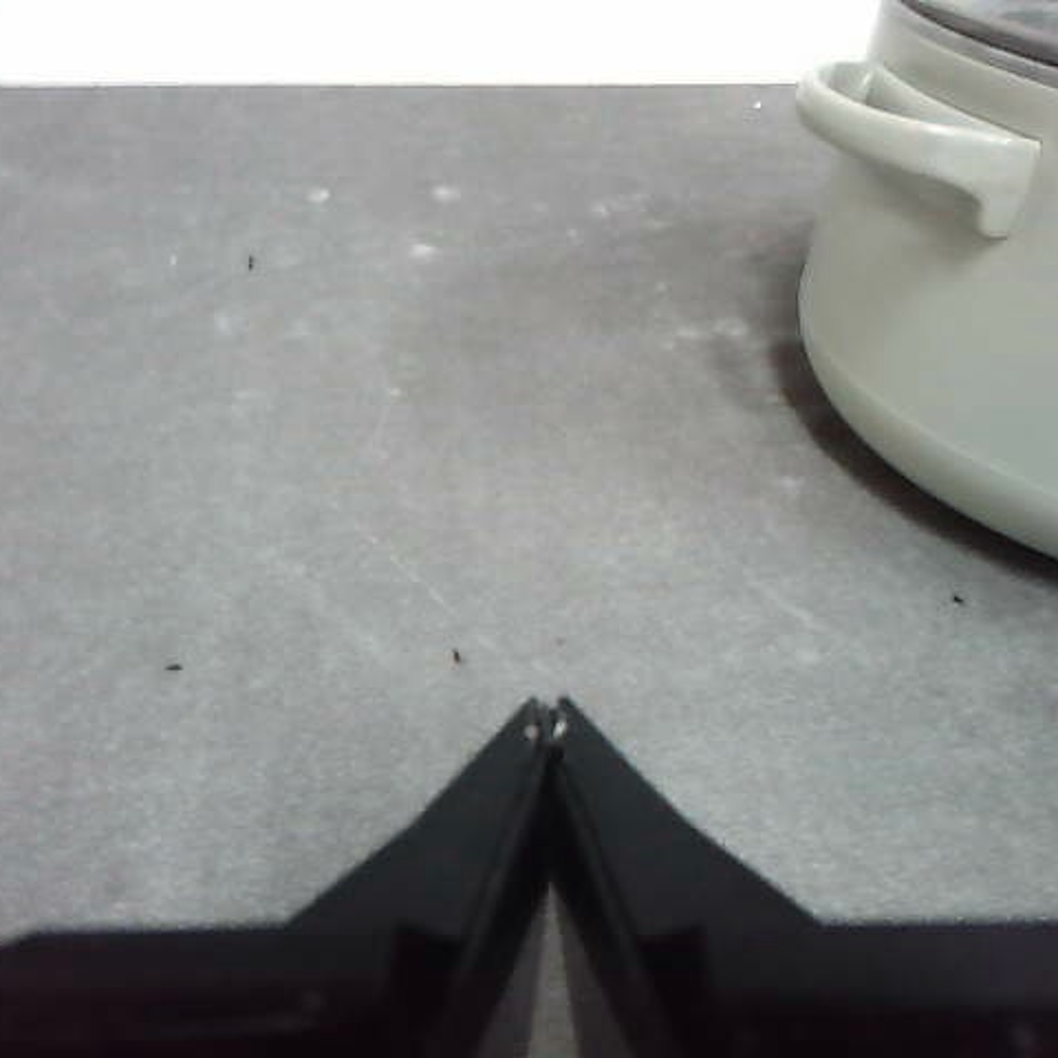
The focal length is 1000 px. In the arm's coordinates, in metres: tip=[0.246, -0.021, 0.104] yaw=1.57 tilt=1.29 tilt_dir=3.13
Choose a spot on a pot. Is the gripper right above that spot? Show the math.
Pot: pixel (1019, 285)
Where the gripper would land: below the picture
Gap right in the picture ≈ 0.122 m
Gap up in the picture ≈ 0.167 m
Picture right, in the arm's axes = (cos(yaw), sin(yaw)) = (cos(1.57), sin(1.57)) = (0.001, 1.000)
Picture up, in the arm's axes = (-sin(yaw), cos(yaw)) = (-1.000, 0.001)
Move = gap right · picture right + gap up · picture up = 0.122 · (0.001, 1.000) + 0.167 · (-1.000, 0.001) = (-0.167, 0.122) m
Goal = tip + move = (0.246, -0.021) + (-0.167, 0.122) = (0.079, 0.101) m
Length of the move = √((-0.167)² + 0.122²) = 0.207 m
Lined up (within 0.02 m)? 0.207 ≥ 0.02, so no
